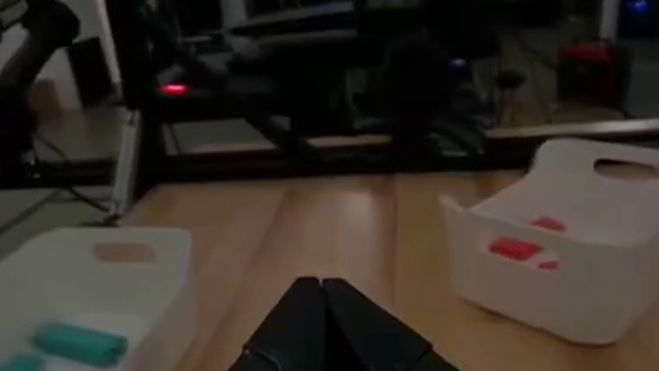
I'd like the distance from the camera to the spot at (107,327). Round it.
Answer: 0.43 metres
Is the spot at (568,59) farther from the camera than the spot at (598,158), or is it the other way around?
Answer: The spot at (568,59)
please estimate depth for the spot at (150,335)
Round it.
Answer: 0.34 metres
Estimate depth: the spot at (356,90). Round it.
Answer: 1.02 metres
